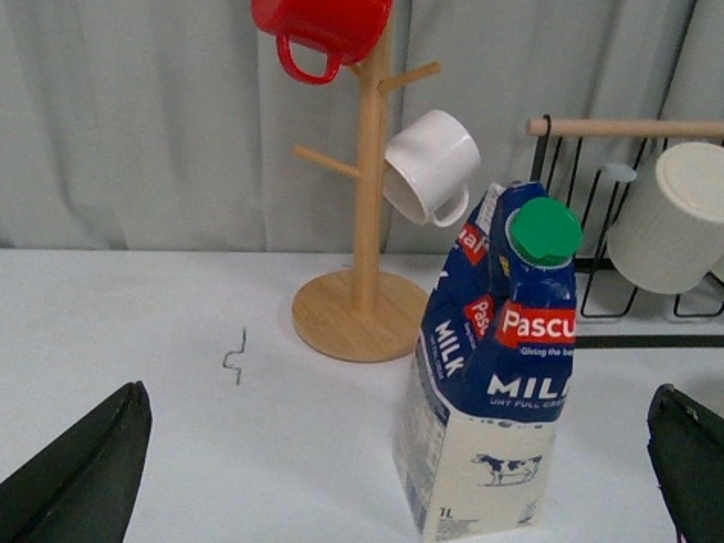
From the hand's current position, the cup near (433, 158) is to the right.
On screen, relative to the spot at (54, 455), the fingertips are higher.
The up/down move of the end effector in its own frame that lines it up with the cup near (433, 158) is 10.0 centimeters down.
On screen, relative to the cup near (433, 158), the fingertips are lower.
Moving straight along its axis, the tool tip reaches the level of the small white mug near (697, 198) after 31.5 centimeters.
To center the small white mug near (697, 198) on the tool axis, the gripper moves 24.9 centimeters to the right and 10.6 centimeters down.
